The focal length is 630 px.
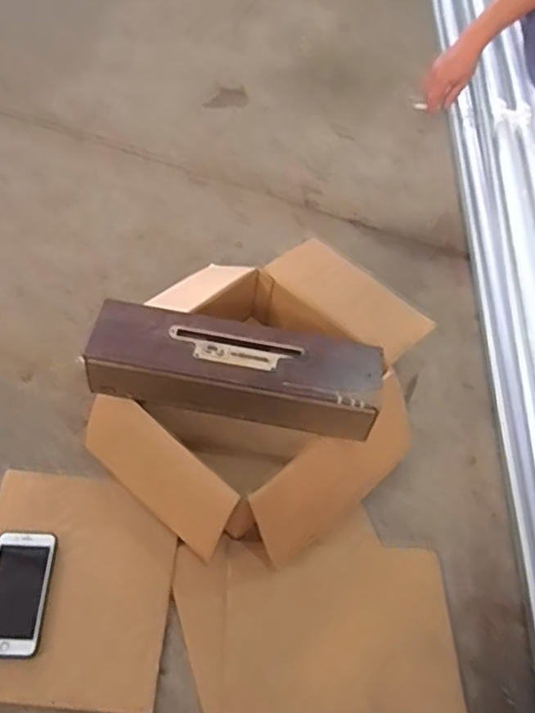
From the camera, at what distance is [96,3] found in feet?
5.734

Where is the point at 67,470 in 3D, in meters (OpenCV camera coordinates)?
(-0.295, 0.168, 0.913)

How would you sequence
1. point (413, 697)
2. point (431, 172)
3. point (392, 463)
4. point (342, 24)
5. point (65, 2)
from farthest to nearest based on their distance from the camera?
point (342, 24) > point (65, 2) > point (431, 172) > point (392, 463) > point (413, 697)

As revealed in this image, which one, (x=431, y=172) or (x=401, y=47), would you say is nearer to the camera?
(x=431, y=172)

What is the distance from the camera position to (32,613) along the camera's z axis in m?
0.789

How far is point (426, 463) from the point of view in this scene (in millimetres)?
1008

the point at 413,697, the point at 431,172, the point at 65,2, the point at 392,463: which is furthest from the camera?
the point at 65,2

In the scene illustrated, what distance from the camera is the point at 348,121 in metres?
1.607

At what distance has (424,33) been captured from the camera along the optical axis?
1932mm

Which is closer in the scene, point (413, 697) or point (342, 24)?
point (413, 697)

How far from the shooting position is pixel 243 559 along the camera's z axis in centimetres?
86.1

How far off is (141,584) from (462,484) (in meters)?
0.512

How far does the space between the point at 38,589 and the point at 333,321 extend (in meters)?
0.579

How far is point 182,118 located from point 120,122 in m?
0.151

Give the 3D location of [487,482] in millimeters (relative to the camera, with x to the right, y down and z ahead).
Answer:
(345, 200, 1008)

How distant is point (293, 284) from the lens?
1.016m

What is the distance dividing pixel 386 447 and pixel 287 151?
2.702 feet

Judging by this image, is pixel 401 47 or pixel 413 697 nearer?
pixel 413 697

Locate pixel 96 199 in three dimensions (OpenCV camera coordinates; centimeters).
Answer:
(-34.3, -31.4, 125.8)

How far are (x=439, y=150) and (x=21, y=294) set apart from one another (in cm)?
103.6

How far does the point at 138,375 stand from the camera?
0.810 m

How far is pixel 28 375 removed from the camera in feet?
3.310

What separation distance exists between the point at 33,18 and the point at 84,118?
0.396 meters
